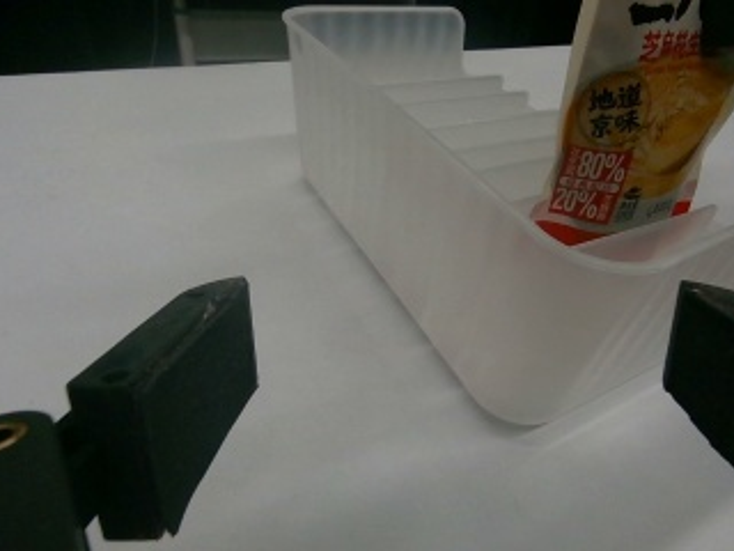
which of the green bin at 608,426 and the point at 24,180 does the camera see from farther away I can't spot any green bin.
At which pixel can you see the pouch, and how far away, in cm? 638,127, 17.2 centimeters
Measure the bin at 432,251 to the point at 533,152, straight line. It's about 10.3 centimeters.
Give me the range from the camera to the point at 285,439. 18.5 centimeters from the camera.
